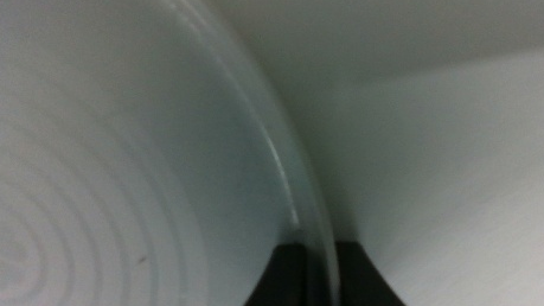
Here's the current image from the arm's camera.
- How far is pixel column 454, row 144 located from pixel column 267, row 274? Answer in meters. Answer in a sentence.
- The straight-line distance between pixel column 454, row 144 and pixel column 267, row 274 is 0.044 meters.
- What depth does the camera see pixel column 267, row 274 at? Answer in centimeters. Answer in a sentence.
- The camera is separated from pixel column 267, row 274 by 10.1 centimeters.
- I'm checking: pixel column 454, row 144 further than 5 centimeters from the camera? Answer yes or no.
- Yes.
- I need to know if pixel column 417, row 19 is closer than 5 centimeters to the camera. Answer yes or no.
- No.
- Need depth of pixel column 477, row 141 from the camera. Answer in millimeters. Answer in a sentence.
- In camera coordinates, pixel column 477, row 141 has a depth of 102 millimeters.
